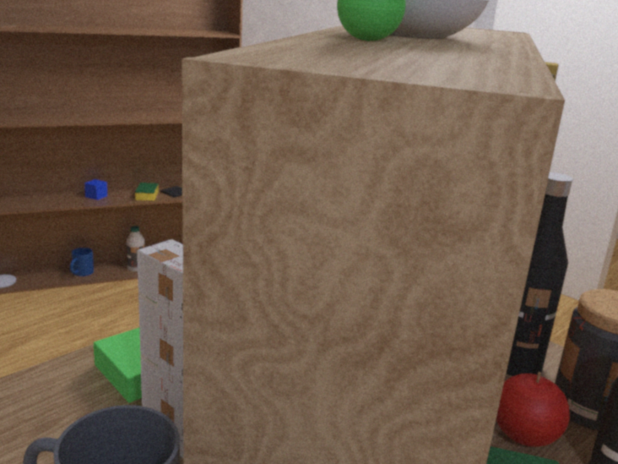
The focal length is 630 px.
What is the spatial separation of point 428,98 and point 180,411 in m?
0.372

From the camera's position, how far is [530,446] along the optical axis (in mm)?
621

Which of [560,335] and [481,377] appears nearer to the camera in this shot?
[481,377]

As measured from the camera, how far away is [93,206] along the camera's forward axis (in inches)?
81.07

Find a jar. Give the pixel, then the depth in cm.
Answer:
(596, 352), 62.0 cm

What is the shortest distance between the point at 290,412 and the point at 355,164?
166 mm

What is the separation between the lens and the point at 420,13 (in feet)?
1.741

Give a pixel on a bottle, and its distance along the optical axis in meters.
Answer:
[542,282], 0.683 meters

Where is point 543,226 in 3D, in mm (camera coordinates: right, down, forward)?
(249, -6, 677)

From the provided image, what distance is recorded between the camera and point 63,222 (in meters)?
2.191

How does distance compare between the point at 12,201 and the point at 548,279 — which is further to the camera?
the point at 12,201

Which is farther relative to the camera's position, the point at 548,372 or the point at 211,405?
the point at 548,372

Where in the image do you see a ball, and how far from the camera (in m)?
[371, 5], 0.473 m

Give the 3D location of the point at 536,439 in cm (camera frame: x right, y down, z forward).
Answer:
(21.1, 19.2, 59.5)

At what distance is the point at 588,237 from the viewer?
7.303 feet

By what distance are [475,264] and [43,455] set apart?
437 mm

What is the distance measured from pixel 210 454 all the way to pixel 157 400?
164 millimetres

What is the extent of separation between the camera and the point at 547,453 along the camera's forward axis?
2.013ft

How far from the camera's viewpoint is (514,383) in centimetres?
61.5

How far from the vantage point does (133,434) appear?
50.0cm
